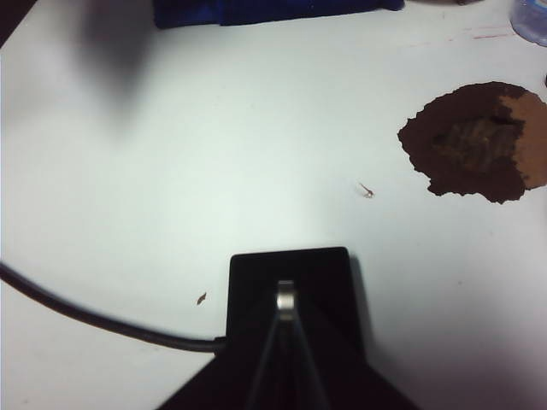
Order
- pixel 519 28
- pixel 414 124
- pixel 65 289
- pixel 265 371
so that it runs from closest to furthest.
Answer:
pixel 265 371 → pixel 65 289 → pixel 414 124 → pixel 519 28

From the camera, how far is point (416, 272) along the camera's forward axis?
162 mm

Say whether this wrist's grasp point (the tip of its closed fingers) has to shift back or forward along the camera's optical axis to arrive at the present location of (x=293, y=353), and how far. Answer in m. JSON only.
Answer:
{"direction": "back", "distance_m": 0.019}

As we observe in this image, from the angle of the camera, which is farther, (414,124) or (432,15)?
(432,15)

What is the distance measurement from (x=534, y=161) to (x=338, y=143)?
9.4 centimetres

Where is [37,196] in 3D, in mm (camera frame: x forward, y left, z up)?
(204, 126, 4)

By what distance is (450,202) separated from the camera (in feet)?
0.589

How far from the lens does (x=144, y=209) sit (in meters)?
0.191

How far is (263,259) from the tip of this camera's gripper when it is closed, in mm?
55

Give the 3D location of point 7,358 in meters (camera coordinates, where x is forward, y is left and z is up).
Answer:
(0.155, 0.108, -0.062)

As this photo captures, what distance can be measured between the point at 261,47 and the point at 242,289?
0.180 m

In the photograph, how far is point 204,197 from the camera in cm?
19.2

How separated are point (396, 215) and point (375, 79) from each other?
96mm

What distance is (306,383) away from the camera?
6.7cm

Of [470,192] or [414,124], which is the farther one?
[414,124]

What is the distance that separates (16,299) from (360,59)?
0.732 ft

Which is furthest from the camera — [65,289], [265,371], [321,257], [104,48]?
[104,48]

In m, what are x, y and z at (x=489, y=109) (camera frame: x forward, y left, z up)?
(0.209, -0.113, 0.051)

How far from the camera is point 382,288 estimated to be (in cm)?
15.9

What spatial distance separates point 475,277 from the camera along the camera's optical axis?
6.25 inches

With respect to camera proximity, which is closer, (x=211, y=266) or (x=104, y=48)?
(x=211, y=266)

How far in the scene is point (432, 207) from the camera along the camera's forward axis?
179mm

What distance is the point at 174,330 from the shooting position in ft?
0.512

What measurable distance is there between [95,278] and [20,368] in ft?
0.141

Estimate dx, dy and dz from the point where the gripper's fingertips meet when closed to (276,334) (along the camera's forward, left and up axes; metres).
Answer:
(-0.015, -0.009, 0.010)

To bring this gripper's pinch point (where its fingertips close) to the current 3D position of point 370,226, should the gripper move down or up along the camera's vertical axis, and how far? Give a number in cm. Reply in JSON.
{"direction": "up", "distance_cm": 2.7}

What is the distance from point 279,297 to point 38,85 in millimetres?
248
